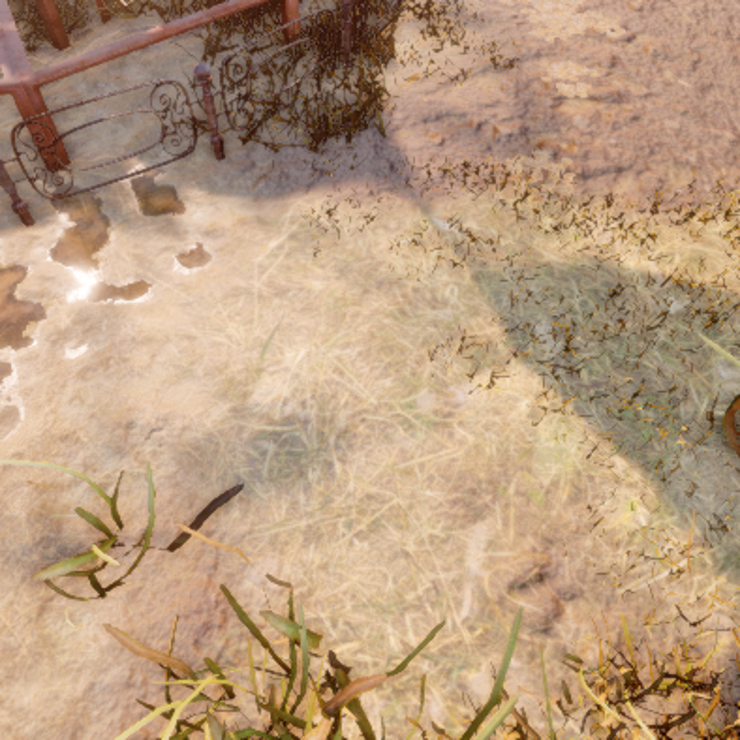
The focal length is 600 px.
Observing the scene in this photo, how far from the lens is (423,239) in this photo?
5.28 m

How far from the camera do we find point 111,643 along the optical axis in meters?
3.37

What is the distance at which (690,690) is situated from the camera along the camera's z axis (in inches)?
124

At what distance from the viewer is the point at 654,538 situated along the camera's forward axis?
12.5 feet

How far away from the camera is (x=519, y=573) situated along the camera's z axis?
366 centimetres

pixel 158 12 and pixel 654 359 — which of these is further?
pixel 158 12

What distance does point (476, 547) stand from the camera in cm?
375

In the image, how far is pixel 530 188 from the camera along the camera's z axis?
18.8ft

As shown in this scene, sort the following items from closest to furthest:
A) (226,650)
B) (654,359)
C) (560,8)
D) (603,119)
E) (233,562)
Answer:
(226,650) → (233,562) → (654,359) → (603,119) → (560,8)

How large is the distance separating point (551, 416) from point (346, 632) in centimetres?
204

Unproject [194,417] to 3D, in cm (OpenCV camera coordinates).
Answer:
(-127, 35, 427)

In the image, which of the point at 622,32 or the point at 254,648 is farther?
the point at 622,32

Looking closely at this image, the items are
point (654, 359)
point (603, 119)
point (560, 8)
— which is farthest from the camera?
point (560, 8)

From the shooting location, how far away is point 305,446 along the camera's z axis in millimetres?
4137

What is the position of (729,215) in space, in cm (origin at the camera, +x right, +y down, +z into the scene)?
(335, -144, 576)

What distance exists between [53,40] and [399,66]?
4.61 metres

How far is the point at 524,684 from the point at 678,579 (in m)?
1.17

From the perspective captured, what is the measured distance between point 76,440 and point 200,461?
3.04 ft

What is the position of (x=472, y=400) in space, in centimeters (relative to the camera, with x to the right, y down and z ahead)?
(73, 23, 438)

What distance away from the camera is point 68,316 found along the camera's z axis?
498cm

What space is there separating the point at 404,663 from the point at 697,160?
229 inches

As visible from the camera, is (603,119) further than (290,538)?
Yes

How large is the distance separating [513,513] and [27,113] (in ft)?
18.7
